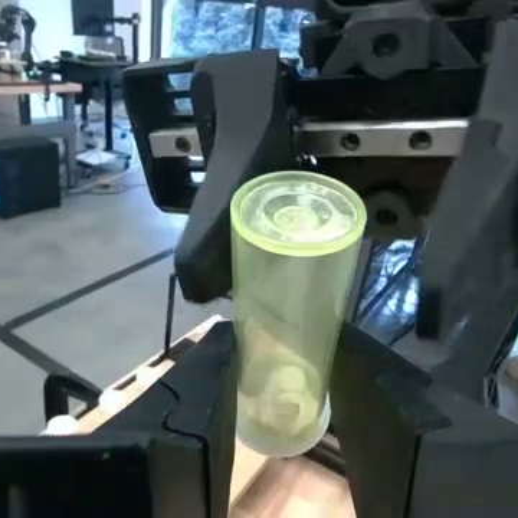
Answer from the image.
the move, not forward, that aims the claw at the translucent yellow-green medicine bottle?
Right: 0.0 inches, up: 0.8 inches
